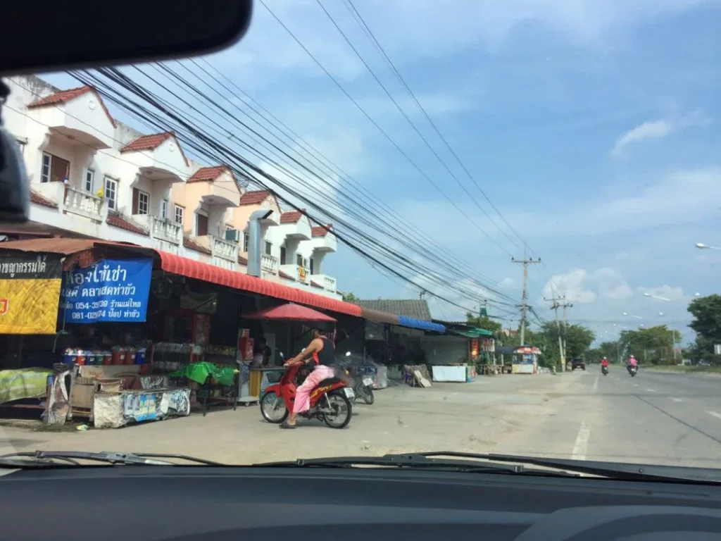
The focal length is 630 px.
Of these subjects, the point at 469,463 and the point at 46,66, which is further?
the point at 469,463

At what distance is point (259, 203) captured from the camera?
29.1m

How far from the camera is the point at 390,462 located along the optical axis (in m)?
4.04

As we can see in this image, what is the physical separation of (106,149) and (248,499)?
62.0 ft

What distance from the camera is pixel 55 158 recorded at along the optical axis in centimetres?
1758

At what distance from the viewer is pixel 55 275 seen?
34.5 feet

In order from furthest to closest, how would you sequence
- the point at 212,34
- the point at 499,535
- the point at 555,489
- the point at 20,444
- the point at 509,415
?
the point at 509,415
the point at 20,444
the point at 555,489
the point at 499,535
the point at 212,34

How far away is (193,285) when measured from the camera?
13875 mm

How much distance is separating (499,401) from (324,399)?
8.55m

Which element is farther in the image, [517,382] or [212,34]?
[517,382]

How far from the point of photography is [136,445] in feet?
27.9

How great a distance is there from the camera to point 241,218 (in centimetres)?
2859

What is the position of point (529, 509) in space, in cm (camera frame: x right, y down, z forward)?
(74, 105, 275)

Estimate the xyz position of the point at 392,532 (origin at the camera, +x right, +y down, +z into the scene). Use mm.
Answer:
(132, 1076, 2576)

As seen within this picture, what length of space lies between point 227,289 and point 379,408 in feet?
14.7

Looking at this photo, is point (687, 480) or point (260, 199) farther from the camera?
point (260, 199)

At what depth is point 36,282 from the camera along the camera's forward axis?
10602 millimetres

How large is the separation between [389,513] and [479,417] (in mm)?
10856

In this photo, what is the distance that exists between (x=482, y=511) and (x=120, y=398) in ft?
28.6

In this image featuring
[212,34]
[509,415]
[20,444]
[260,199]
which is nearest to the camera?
[212,34]

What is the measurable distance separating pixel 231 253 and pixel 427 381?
30.9 feet

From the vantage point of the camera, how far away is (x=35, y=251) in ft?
34.6

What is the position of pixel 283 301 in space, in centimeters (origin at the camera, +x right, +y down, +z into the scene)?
(-217, 86, 1762)
